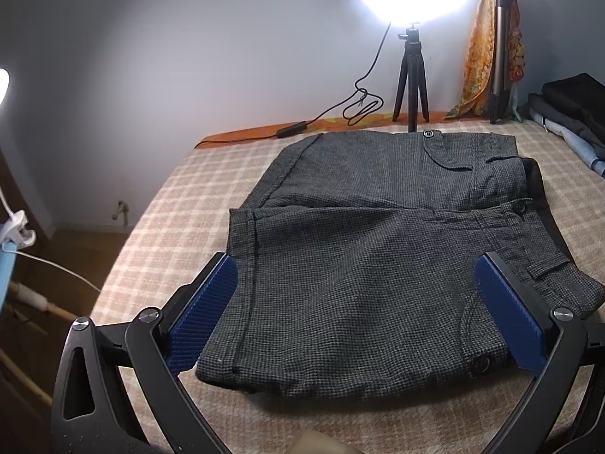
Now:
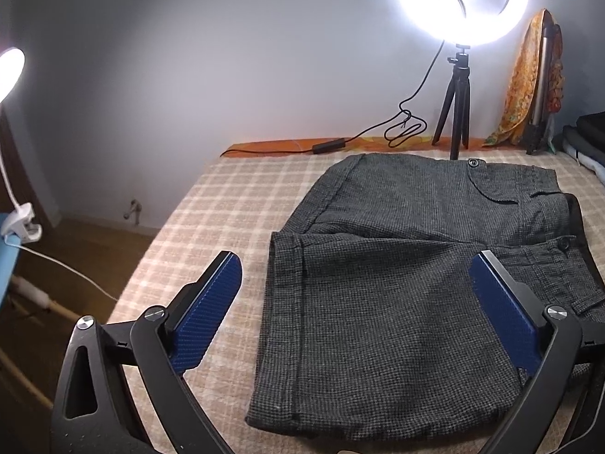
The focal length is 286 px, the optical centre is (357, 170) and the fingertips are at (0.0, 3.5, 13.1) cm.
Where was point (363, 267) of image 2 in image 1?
[309, 236]
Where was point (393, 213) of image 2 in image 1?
[341, 184]
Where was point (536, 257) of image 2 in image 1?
[487, 220]
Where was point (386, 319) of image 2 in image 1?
[328, 283]
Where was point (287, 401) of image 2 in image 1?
[230, 355]
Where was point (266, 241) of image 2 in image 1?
[227, 219]
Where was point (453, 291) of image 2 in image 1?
[395, 255]
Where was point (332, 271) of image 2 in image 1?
[281, 241]
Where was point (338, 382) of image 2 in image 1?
[280, 341]
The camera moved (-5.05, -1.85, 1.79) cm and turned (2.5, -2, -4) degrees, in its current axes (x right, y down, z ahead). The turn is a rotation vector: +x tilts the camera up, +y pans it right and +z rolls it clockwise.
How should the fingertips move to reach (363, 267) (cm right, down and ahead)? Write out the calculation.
Match in image 1: (309, 236)
Lens distortion: small
Without the rotation = (309, 236) rotated by (-2.5, 2, 4) degrees = (314, 246)
Shift in x = 314 - 363 = -49 px
Pixels from centre = 314 - 357 = -43 px
Depth = (focal length × move right - pixels from centre × move ahead) / shift = (286 × (-5.05) - (-43) × 1.79) / (-49) = (-1444.3 - (-76.97)) / (-49) = -1367.33 / (-49) = 27.9 cm
Right of the camera ≈ 0.6 cm
Down from the camera ≈ 9.9 cm
From the fingertips = (right, down, depth) - fingertips = (0.6, 9.9, 27.9) - (0.0, 3.5, 13.1) = (0.6, 6.4, 14.8) cm
Between the fingers? no
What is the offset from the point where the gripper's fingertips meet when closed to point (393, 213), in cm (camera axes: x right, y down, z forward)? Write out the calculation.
Match in image 1: (341, 184)
Lens distortion: small
Without the rotation = (341, 184) rotated by (-2.5, 2, 4) degrees = (350, 196)
Shift in x = 350 - 393 = -43 px
Pixels from centre = 350 - 357 = -7 px
Depth = (focal length × move right - pixels from centre × move ahead) / shift = (286 × (-5.05) - (-7) × 1.79) / (-43) = (-1444.3 - (-12.53)) / (-43) = -1431.77 / (-43) = 33.3 cm
Right of the camera = (x - centre x) × depth / focal length = (393 - 357) × 33.3 / 286 = 4.2 cm
Down from the camera = (y - centre y) × depth / focal length = (213 - 170) × 33.3 / 286 = 5.0 cm
From the fingertips = (right, down, depth) - fingertips = (4.2, 5.0, 33.3) - (0.0, 3.5, 13.1) = (4.2, 1.5, 20.2) cm
Between the fingers? no
